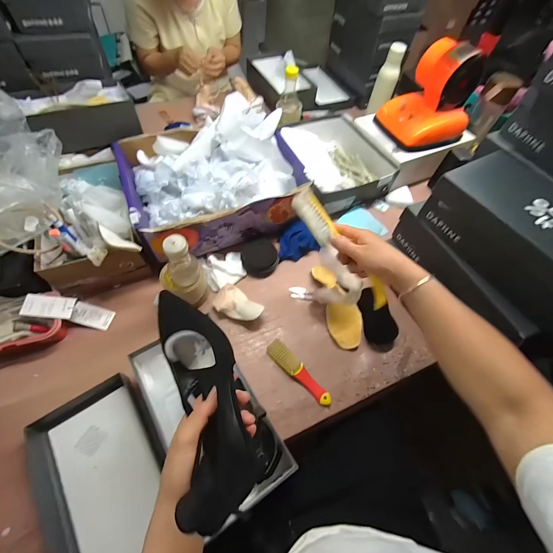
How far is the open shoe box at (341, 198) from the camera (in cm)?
82.7
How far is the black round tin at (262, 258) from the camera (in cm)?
68.4
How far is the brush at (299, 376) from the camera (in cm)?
55.6
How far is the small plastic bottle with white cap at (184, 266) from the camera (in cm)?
55.8
